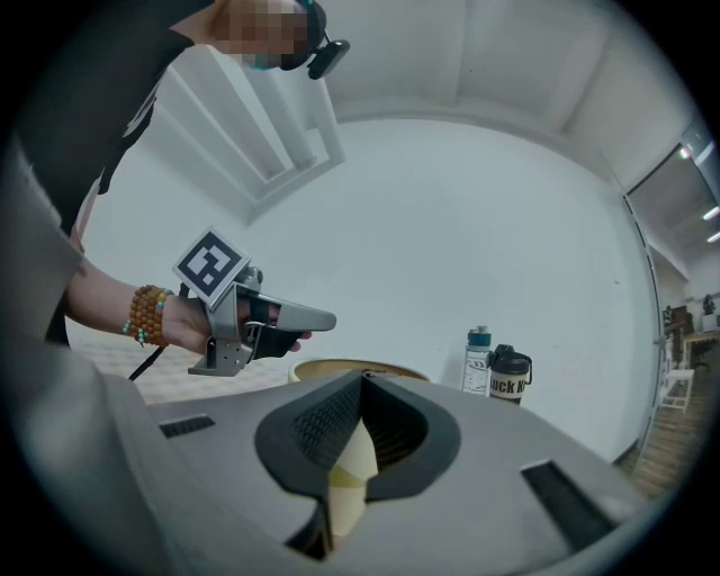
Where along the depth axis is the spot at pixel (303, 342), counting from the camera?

The spot at pixel (303, 342) is at a depth of 63.9 cm.

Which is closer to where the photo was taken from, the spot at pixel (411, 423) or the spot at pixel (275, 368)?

Looking at the spot at pixel (411, 423) and the spot at pixel (275, 368), what sits nearer the lens is the spot at pixel (411, 423).

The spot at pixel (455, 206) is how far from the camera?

Along the camera's viewing axis, the spot at pixel (455, 206) is 67.5 cm out.

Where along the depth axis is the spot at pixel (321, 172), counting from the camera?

The spot at pixel (321, 172) sits 86.7 cm from the camera.

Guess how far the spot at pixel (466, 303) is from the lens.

The picture puts the spot at pixel (466, 303) at a depth of 57.1 cm.

